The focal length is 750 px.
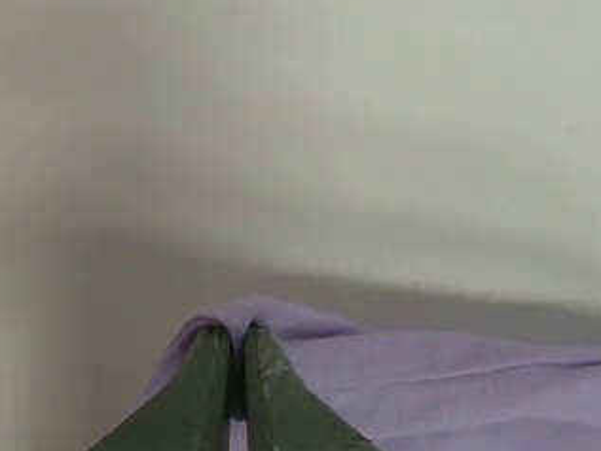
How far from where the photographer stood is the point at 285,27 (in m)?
0.23

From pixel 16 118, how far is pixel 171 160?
0.160 ft

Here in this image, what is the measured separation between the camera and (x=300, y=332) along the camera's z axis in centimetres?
19.6

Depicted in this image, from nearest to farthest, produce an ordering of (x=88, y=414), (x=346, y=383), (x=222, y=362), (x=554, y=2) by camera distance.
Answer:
1. (x=222, y=362)
2. (x=346, y=383)
3. (x=88, y=414)
4. (x=554, y=2)

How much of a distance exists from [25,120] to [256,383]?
14.7 cm

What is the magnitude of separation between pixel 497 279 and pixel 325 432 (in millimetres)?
161

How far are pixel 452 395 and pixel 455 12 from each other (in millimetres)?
122

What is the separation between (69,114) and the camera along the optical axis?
22.3 centimetres

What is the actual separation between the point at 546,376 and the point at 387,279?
58 mm

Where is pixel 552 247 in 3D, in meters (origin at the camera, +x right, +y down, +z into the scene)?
(0.080, 0.007, 0.243)

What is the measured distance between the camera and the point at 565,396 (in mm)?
197

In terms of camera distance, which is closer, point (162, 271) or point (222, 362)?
point (222, 362)

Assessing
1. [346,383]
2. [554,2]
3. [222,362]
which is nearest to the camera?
[222,362]

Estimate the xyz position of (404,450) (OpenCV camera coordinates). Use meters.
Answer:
(0.028, 0.060, 0.199)

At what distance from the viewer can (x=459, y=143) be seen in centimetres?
24.0

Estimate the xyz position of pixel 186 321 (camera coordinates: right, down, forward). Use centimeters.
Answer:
(-3.5, 2.9, 22.4)

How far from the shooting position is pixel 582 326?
24.3cm

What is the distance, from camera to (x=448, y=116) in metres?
0.24

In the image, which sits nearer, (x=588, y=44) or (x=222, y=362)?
(x=222, y=362)

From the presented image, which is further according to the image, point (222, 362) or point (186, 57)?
point (186, 57)

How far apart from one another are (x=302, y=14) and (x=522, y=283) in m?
0.11

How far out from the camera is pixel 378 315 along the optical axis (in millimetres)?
233

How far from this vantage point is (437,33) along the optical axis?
9.48 inches
